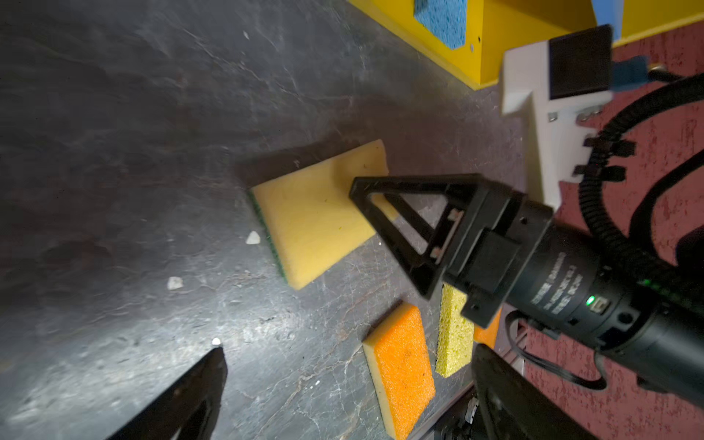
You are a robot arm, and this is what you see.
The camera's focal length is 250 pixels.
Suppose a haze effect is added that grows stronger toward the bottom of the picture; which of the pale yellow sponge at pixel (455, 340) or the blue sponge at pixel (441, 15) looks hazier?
The pale yellow sponge
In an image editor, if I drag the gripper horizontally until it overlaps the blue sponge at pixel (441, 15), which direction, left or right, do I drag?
Right
